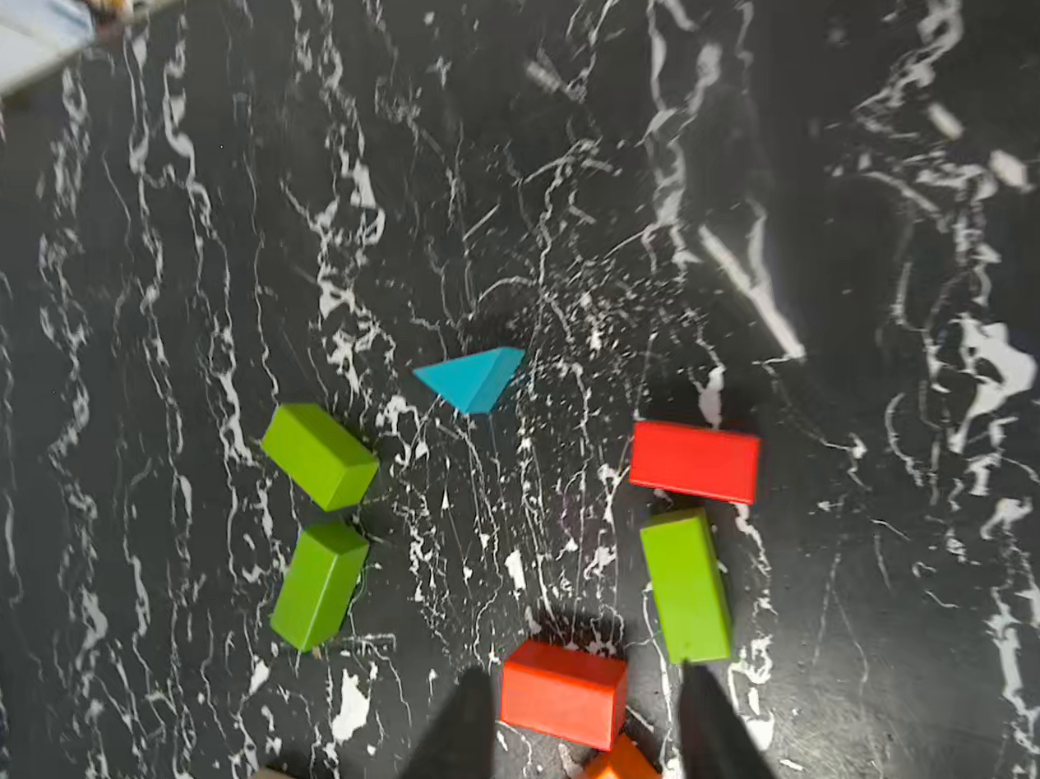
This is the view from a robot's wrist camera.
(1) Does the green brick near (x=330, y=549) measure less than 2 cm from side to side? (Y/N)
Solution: N
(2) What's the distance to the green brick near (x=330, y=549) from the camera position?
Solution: That's 31.9 cm.
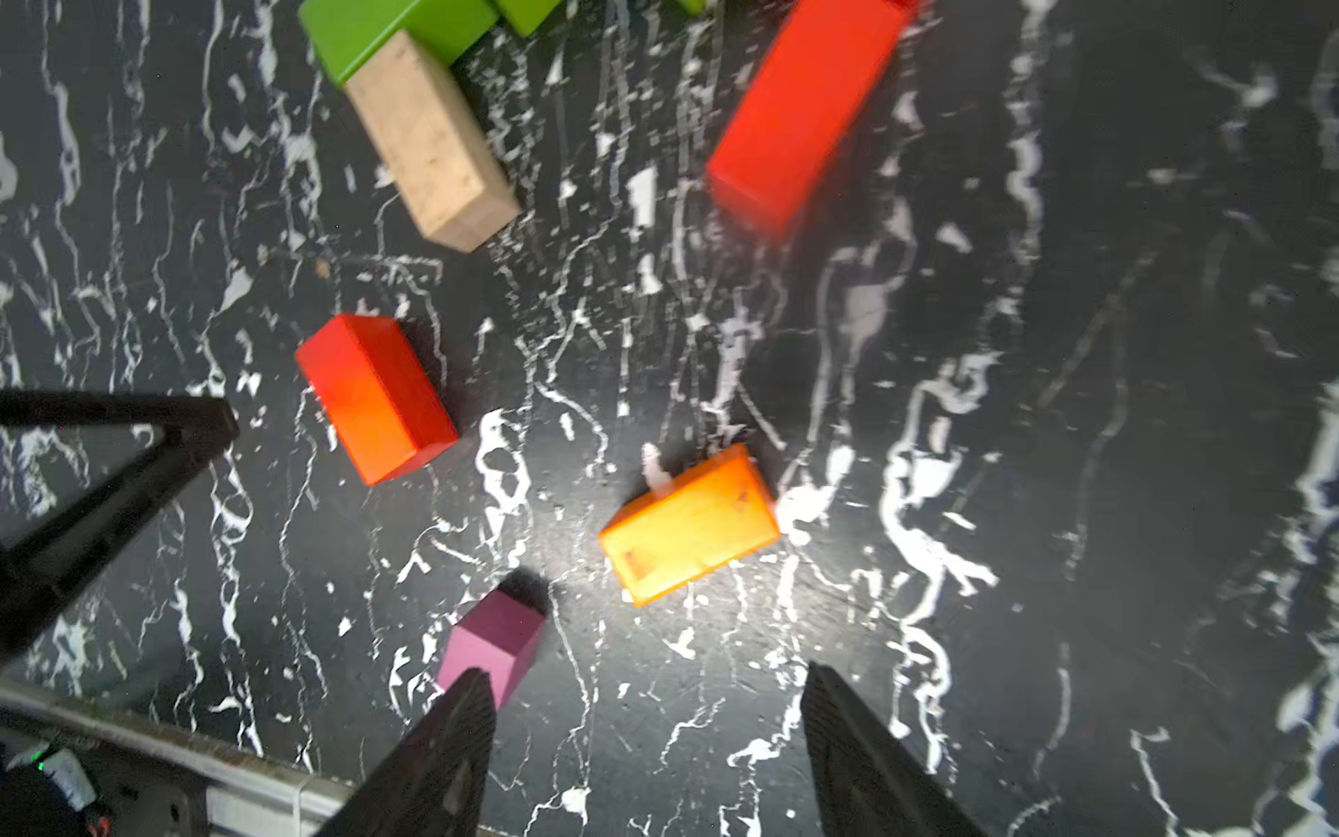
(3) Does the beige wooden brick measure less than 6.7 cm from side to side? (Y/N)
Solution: Y
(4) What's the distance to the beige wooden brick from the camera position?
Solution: That's 16.7 cm.
